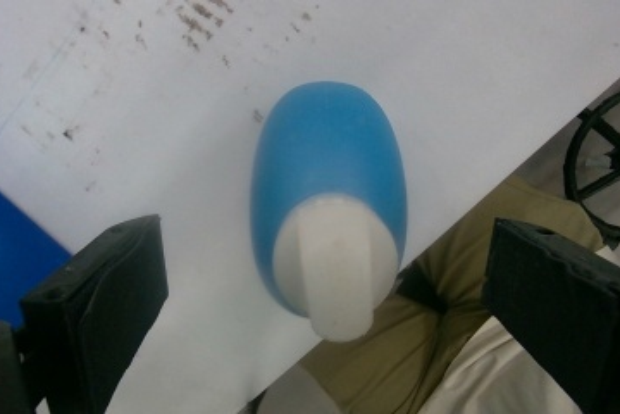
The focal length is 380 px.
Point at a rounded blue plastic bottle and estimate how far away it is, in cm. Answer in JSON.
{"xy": [328, 197], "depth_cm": 10.0}
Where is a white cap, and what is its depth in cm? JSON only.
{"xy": [334, 252], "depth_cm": 8.8}
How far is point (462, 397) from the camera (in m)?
0.408
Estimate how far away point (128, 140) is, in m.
0.281
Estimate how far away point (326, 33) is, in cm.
25.8
